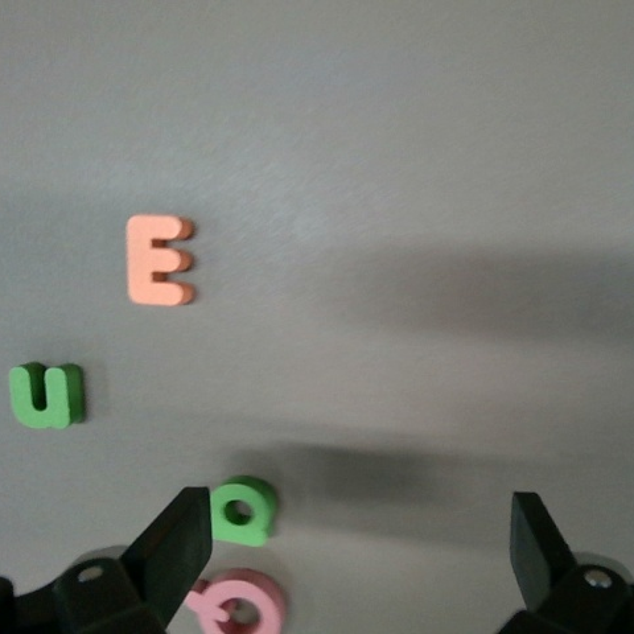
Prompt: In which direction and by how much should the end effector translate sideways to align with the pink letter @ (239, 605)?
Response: 2.0 inches left

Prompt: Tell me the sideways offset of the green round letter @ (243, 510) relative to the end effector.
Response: 1.9 inches left

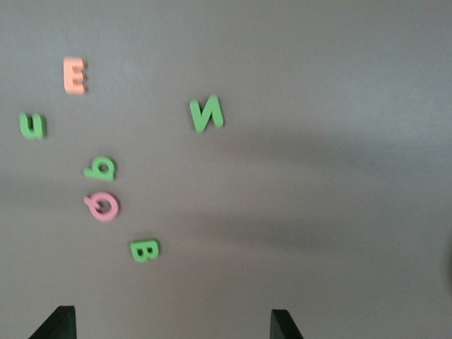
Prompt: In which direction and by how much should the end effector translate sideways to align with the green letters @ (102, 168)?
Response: 3.6 inches left

